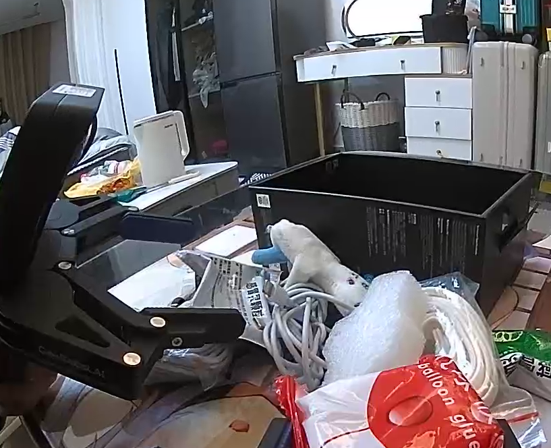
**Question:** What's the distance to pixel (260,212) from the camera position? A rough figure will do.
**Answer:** Approx. 1 ft.

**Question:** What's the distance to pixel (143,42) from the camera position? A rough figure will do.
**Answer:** Approx. 10 ft.

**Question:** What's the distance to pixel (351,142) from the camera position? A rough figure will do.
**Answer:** Approx. 8 ft.

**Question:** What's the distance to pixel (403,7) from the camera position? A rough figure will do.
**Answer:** Approx. 7 ft.

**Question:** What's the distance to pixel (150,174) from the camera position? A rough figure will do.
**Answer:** Approx. 4 ft.

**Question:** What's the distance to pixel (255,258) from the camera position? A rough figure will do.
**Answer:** Approx. 1 ft.

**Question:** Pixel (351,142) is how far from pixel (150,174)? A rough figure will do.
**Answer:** Approx. 4 ft.

